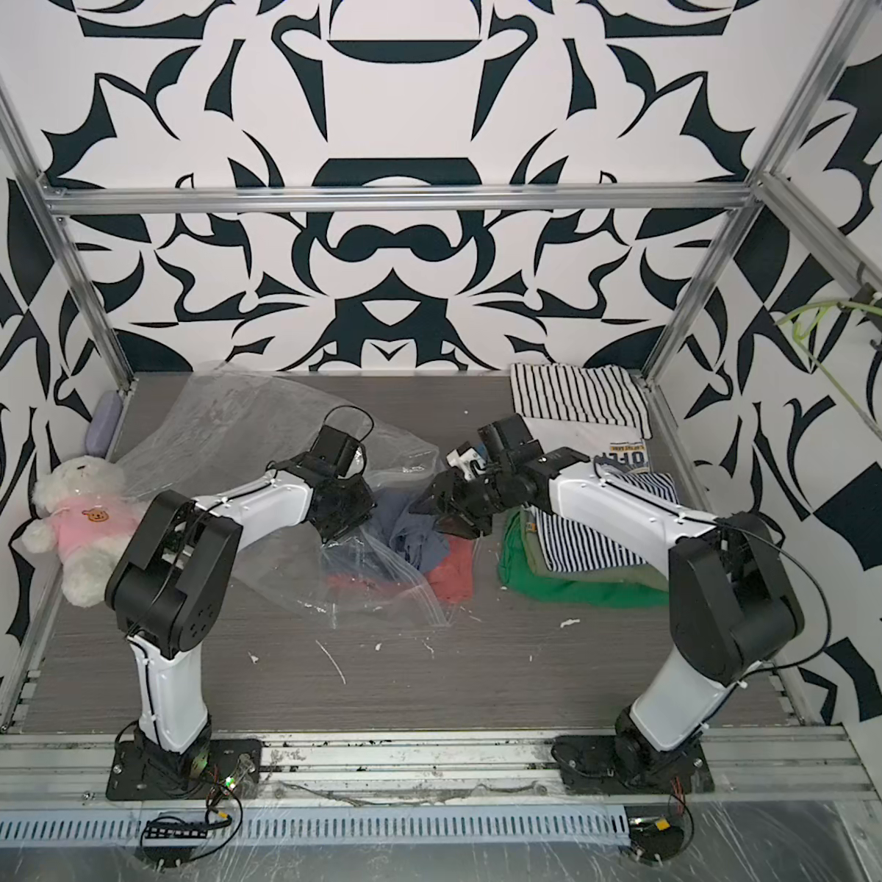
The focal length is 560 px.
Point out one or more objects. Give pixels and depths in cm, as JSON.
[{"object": "aluminium frame", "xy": [647, 804], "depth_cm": 74.1}, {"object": "white slotted cable duct", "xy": [248, 825], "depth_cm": 71.4}]
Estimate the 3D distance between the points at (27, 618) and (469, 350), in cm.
97.9
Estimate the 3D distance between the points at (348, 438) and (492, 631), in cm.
38.2
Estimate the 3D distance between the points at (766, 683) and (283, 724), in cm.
72.1
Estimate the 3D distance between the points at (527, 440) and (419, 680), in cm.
39.9
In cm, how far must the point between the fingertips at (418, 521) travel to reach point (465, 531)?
8.5
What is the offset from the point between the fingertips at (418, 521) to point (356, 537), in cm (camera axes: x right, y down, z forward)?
-9.7, 3.0, 2.6
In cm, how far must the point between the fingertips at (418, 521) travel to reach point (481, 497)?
13.2
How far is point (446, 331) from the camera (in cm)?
119.2
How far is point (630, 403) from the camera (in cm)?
116.4
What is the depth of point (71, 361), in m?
1.07
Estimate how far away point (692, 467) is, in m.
1.13
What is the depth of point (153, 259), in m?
1.04
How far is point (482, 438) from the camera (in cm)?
77.7
